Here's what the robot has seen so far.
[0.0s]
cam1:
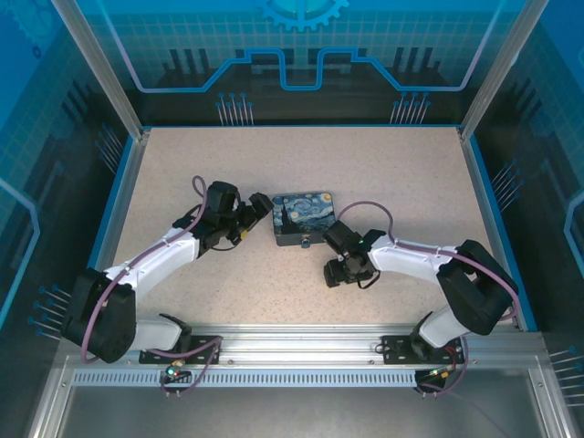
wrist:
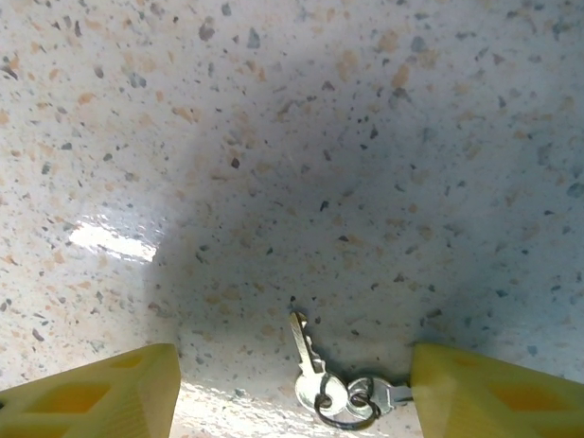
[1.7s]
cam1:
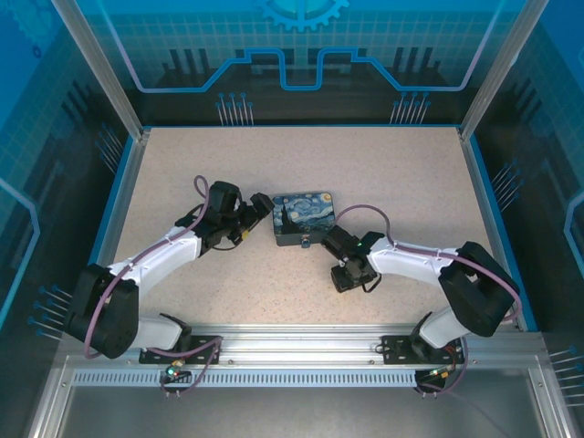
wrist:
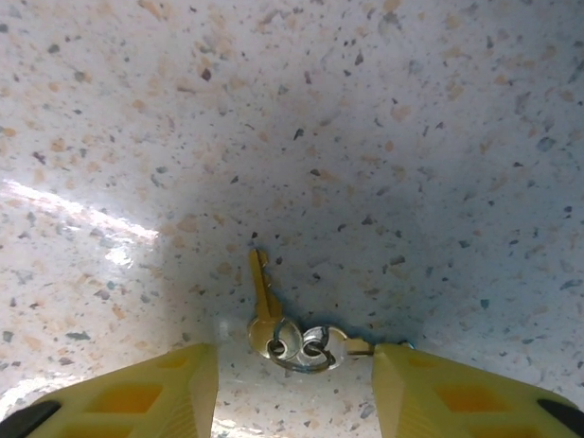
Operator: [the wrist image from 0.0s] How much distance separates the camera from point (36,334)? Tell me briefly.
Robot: Point (36,334) sits about 10.1 cm away.
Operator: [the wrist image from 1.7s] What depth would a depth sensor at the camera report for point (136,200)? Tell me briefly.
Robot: About 8.2 cm.
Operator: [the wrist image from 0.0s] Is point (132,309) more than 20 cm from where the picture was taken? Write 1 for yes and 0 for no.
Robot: 0
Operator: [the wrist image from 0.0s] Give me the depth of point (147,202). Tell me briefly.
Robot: Its depth is about 8.7 cm.
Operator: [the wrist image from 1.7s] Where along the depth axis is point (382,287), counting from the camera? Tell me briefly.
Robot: Depth: 9.1 cm.
